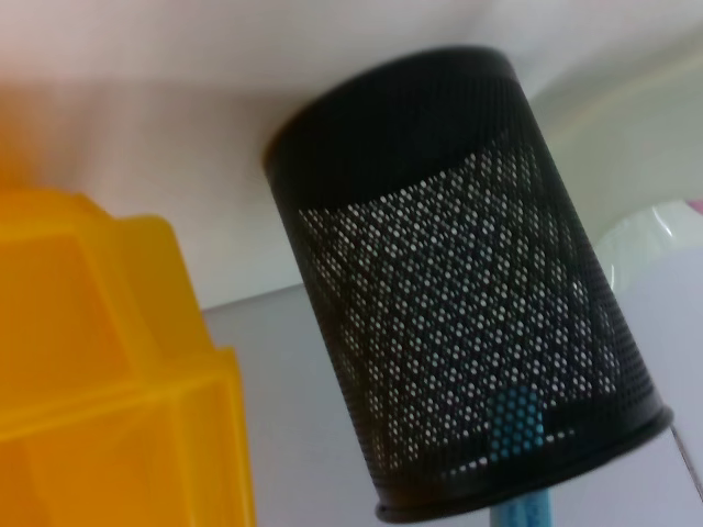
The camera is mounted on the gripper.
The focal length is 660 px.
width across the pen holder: 0.075 meters
